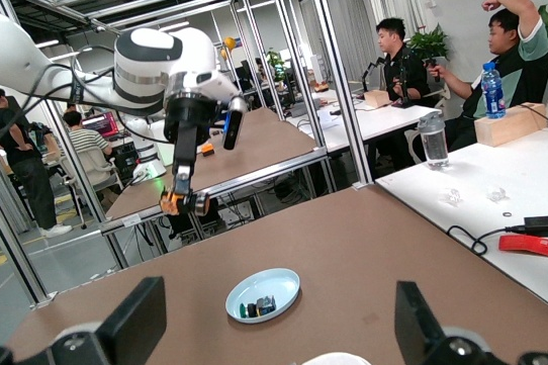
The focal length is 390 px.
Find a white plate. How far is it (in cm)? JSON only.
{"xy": [279, 283], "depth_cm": 96.4}
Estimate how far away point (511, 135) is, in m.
1.475
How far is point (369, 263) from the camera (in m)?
0.965
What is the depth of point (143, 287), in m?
0.137
